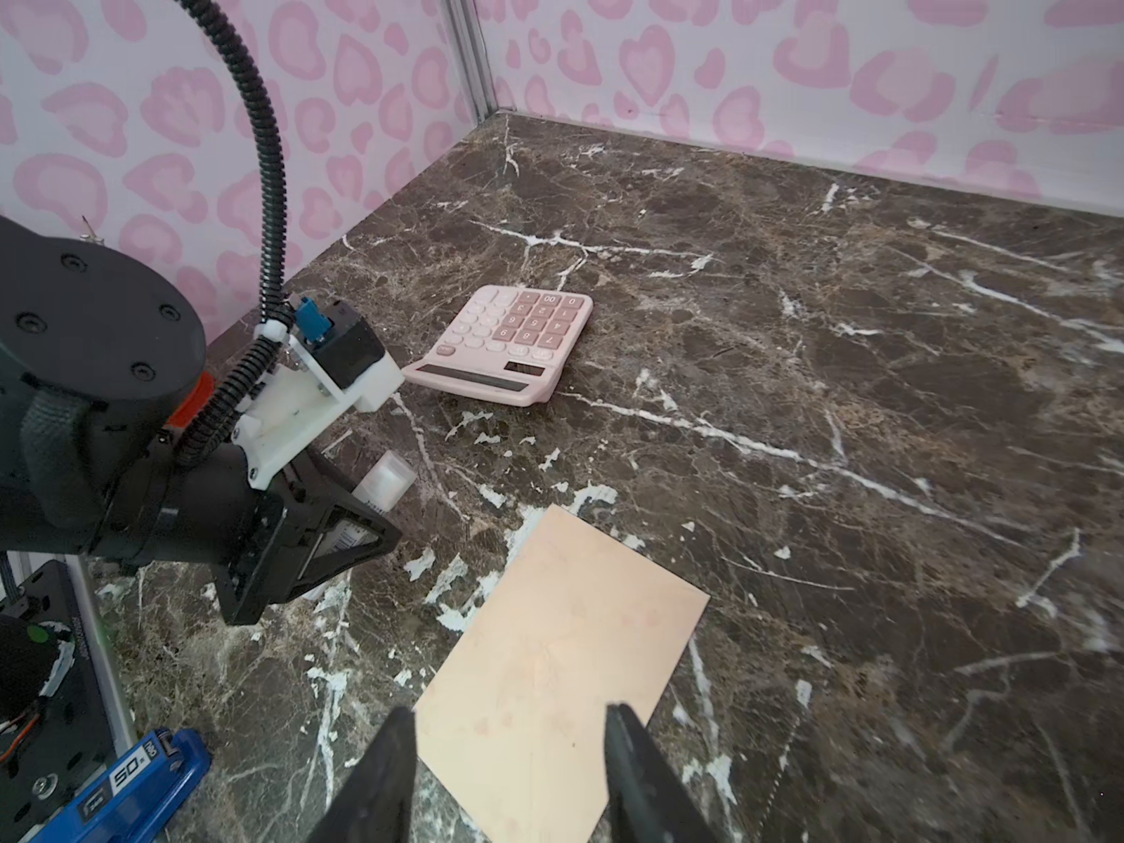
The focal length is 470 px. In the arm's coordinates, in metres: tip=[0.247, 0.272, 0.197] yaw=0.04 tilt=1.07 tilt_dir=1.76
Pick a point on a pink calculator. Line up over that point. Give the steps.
Pink calculator: pixel (498, 355)
Going straight down, the gripper lands at: (602, 728)
Error right in the image ≈ -0.053 m
Error up in the image ≈ 0.245 m
Image right, in the arm's axes = (cos(yaw), sin(yaw)) = (cos(0.04), sin(0.04)) = (0.999, 0.040)
Image up, in the arm's axes = (-sin(yaw), cos(yaw)) = (-0.040, 0.999)
Move = error right × image right + error up × image up = -0.053 × (0.999, 0.040) + 0.245 × (-0.040, 0.999) = (-0.063, 0.243) m
Target = tip + move = (0.247, 0.272) + (-0.063, 0.243) = (0.184, 0.515) m
Distance to move = √((-0.063)² + 0.243²) = 0.251 m
Lined up to begin with (within 0.02 m)? 0.251 ≥ 0.02, so no
